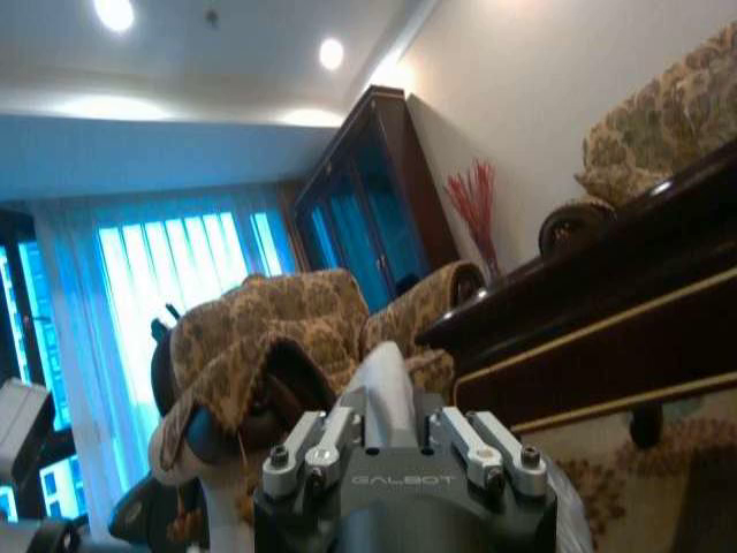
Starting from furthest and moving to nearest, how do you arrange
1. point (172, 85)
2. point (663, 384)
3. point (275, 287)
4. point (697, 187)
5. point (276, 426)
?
point (172, 85), point (275, 287), point (276, 426), point (663, 384), point (697, 187)

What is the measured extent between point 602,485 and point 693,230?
31.71 inches

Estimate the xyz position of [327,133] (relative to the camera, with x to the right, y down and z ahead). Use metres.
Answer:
(-0.441, -1.127, 3.768)

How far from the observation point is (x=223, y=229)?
12.423ft

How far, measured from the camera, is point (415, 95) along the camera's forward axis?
3264mm

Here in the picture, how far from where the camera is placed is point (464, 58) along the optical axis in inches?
113.30

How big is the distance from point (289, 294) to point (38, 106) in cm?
191.8

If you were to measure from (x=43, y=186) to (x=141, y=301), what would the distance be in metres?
0.921

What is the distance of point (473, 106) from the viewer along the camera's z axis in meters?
2.874

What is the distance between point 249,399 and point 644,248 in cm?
81.0

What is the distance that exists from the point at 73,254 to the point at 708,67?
163.97 inches

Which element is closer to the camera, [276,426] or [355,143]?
[276,426]

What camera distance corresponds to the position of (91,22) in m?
2.236

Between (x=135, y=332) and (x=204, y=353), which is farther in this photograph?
(x=135, y=332)

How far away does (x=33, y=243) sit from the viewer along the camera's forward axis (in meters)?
2.930

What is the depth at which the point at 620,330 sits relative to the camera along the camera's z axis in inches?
21.13

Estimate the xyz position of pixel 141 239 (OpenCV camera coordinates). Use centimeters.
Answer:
(-205.4, -28.7, 331.4)

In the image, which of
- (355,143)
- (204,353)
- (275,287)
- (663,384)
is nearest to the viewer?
(663,384)

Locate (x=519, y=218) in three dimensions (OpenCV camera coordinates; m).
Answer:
(1.084, -0.348, 2.715)

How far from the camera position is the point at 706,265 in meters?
0.458

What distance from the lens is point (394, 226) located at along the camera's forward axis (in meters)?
3.172

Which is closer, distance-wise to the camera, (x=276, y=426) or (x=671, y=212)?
(x=671, y=212)

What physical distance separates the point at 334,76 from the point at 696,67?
268.9cm
